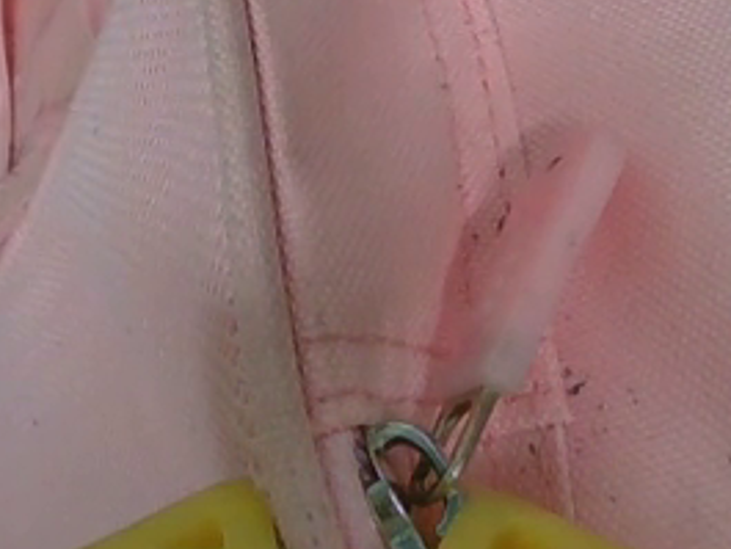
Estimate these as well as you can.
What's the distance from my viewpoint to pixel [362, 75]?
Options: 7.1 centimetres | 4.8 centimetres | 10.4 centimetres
10.4 centimetres
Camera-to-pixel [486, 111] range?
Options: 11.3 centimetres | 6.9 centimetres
11.3 centimetres
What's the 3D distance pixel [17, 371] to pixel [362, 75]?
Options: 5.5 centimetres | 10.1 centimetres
5.5 centimetres
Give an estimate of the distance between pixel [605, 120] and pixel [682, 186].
1.0 centimetres
